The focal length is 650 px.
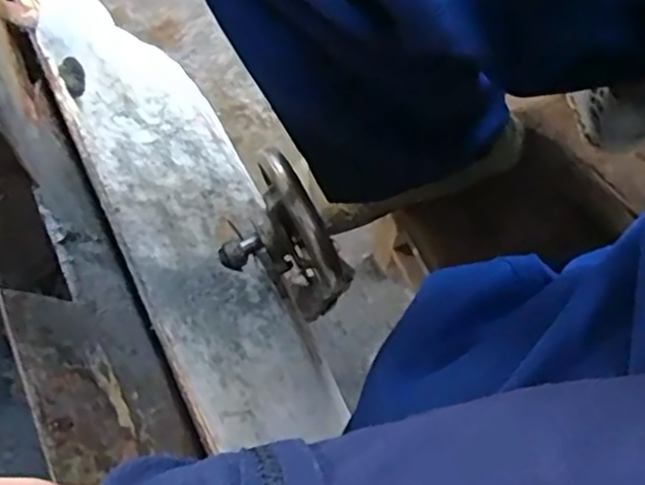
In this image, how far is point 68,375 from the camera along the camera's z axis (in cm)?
24.9

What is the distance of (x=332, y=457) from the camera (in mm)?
150

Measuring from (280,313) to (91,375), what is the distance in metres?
0.19

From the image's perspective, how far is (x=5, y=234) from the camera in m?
0.42

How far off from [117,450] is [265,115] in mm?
984

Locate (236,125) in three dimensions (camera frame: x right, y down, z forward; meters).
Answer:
(-0.156, -0.213, 1.188)

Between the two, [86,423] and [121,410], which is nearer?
[86,423]

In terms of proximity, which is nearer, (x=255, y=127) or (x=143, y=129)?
(x=143, y=129)

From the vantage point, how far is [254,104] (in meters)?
1.20

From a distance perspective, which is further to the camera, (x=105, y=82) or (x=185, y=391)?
(x=105, y=82)

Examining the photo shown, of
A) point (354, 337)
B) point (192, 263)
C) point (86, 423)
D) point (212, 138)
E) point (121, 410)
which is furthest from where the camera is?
point (354, 337)

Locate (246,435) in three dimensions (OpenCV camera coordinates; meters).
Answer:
(-0.044, 0.110, 0.373)

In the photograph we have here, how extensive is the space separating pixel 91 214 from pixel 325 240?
6.39 inches

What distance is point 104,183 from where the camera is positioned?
35.8cm

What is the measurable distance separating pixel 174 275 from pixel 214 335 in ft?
0.14

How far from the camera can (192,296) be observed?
1.239ft

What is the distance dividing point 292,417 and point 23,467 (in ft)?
0.53

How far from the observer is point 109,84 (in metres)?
0.43

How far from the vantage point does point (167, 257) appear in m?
0.38

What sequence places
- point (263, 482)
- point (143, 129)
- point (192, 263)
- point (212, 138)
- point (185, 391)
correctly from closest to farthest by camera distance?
1. point (263, 482)
2. point (185, 391)
3. point (192, 263)
4. point (143, 129)
5. point (212, 138)

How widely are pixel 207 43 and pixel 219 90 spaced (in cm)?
10.4

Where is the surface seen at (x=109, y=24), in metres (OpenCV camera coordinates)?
(-0.151, -0.155, 0.464)

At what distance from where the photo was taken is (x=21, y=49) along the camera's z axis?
14.43 inches
